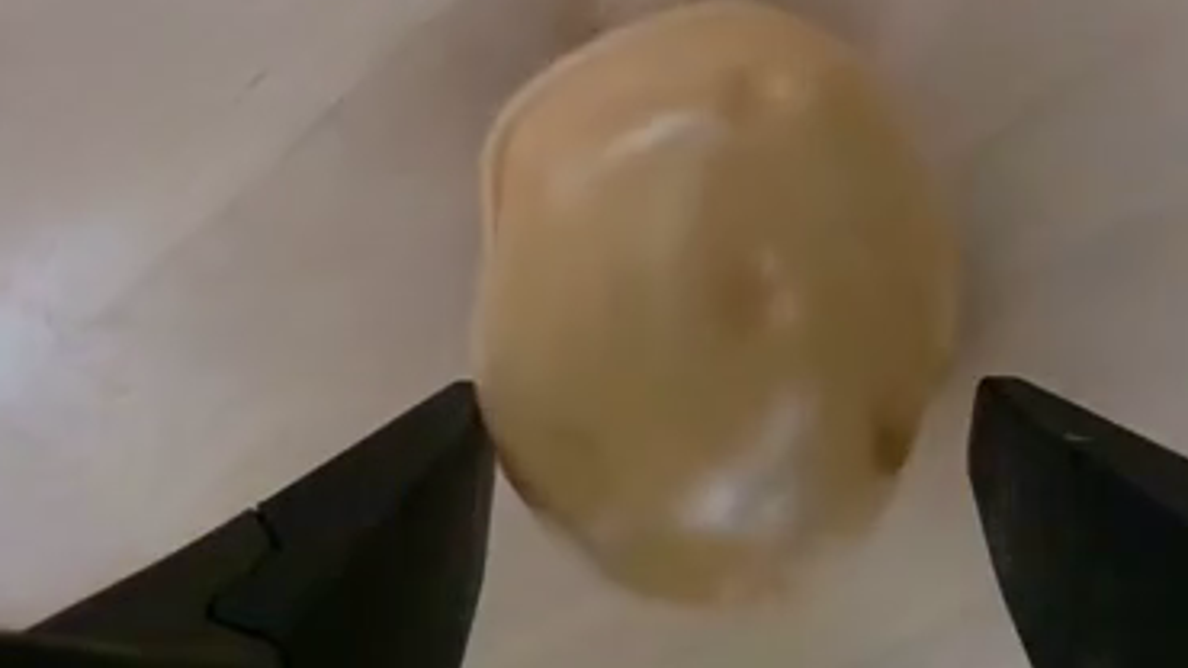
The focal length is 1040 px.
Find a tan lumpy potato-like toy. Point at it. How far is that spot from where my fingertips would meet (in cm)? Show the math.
Where the fingertips would meet: at (706, 423), depth ≈ 11.0 cm
Tan lumpy potato-like toy: at (717, 274), depth ≈ 9.1 cm
Ahead = object depth − fingertip depth = 9.1 − 11.0 = -1.9 cm
Right of the fingertips ≈ -0.1 cm
Down from the fingertips ≈ -1.6 cm
Total distance = √(ahead² + right² + down²) = √((-1.9)² + (-0.1)² + (-1.6)²) = 2.5 cm
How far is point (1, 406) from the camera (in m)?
0.139
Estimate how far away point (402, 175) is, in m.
0.116
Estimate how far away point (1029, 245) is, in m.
0.105
